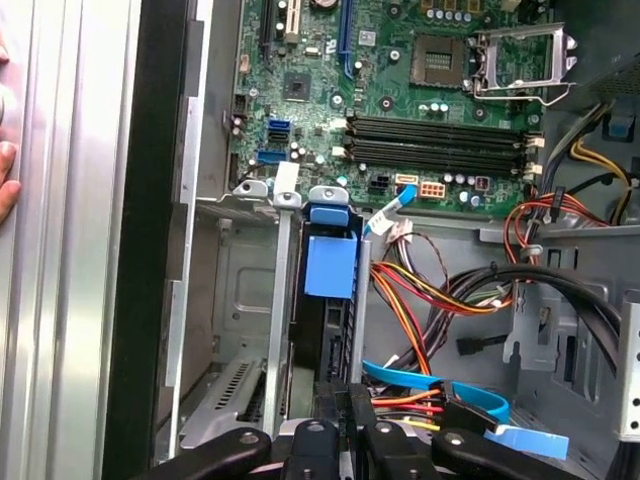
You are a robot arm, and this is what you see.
The disk located at (330, 271) is at a depth of 0.18 metres.
The offset in depth of the spot at (68, 33) relative to the spot at (538, 328) is 0.06 metres.
Measured from the camera, the spot at (353, 97) is 0.32 metres away.
The camera sees the spot at (162, 273) at a depth of 0.16 metres.
Between the spot at (339, 174) and the spot at (617, 234), the object deeper in the scene is the spot at (339, 174).
The distance from the camera to the spot at (6, 269) is 0.33 metres.
Measured in 3D, the distance from the spot at (6, 269) to the disk located at (330, 271) is 0.31 metres.
